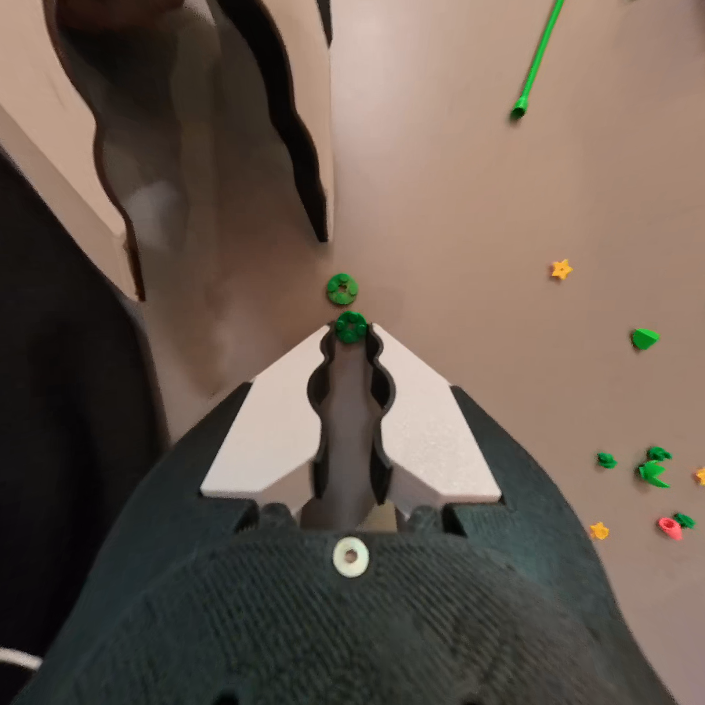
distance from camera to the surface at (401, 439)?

76 mm.

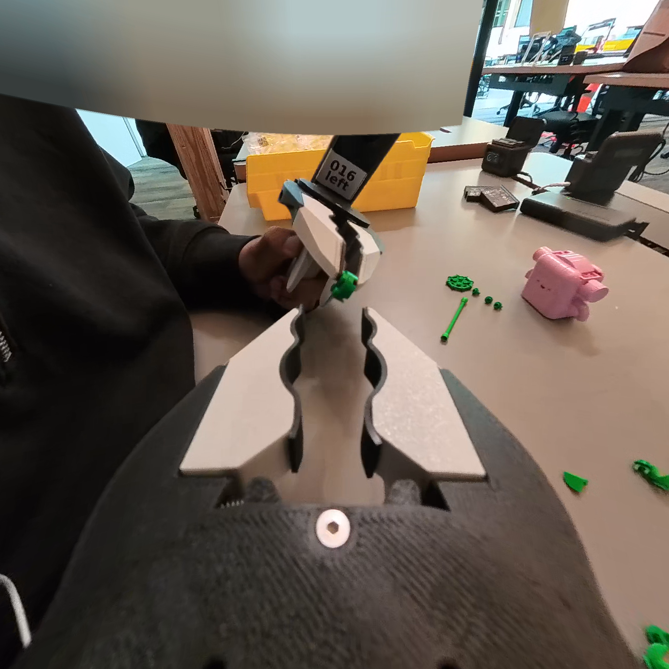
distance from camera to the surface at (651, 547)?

148 mm.

